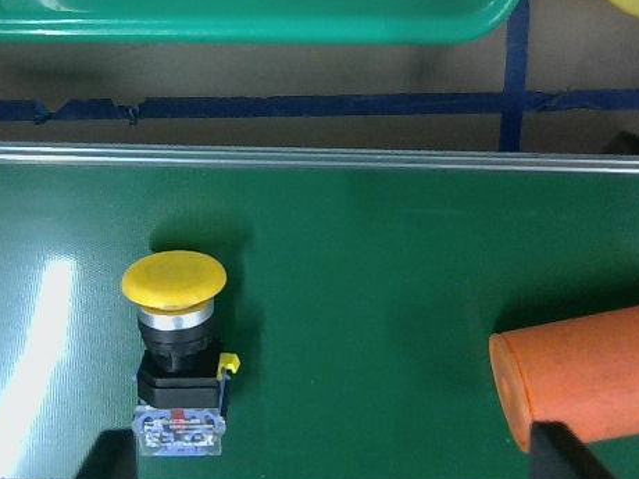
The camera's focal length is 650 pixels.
Query: Who is nearer to the camera, the spot at (606, 195) or the spot at (441, 68)?
Result: That's the spot at (606, 195).
Query: how far away is the spot at (514, 258) from the spot at (627, 258)
(in centimetres)
Result: About 4.5 cm apart.
Query: Estimate depth: the spot at (524, 232). (in centimetres)
Result: Maybe 25.8 cm.
